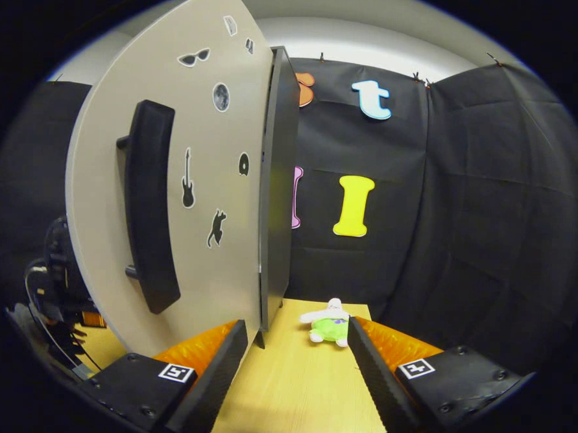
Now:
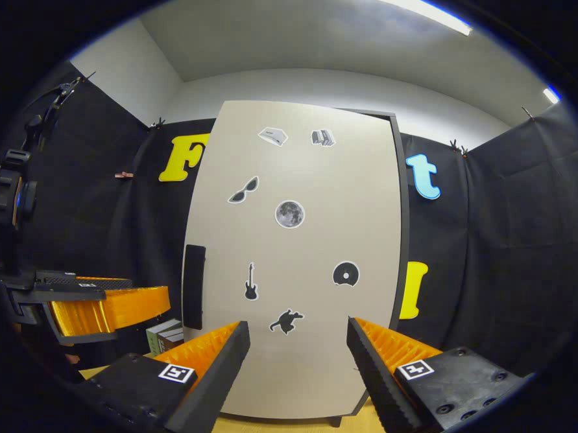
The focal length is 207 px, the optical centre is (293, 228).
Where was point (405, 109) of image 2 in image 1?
[364, 41]
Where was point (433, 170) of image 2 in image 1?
[384, 94]
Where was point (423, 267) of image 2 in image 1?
[369, 183]
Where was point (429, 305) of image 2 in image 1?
[378, 223]
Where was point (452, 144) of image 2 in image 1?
[415, 75]
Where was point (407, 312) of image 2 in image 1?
[351, 229]
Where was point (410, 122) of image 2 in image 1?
[367, 52]
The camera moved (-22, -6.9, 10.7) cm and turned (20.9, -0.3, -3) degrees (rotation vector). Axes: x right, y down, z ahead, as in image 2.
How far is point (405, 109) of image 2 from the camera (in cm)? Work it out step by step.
Same point in image 1: (364, 41)
Lens distortion: too large to triangulate
Depth by eye ≈ 96.0 cm
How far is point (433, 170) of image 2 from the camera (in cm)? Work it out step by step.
Same point in image 1: (384, 94)
Lens distortion: too large to triangulate
Depth by eye ≈ 83.7 cm
